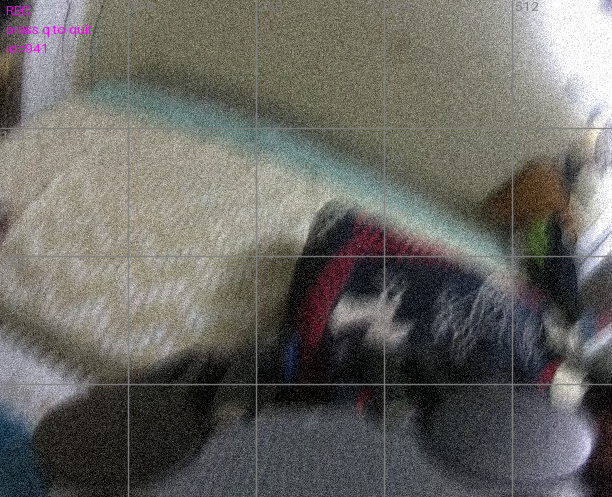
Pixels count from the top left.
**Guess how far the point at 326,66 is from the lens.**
0.358 m.

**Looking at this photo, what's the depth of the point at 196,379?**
0.073 m.

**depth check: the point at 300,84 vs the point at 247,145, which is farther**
The point at 300,84.

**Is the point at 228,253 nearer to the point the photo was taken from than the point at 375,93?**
Yep.

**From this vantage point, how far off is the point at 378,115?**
0.409 m.

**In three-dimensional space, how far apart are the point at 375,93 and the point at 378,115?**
0.039 m.

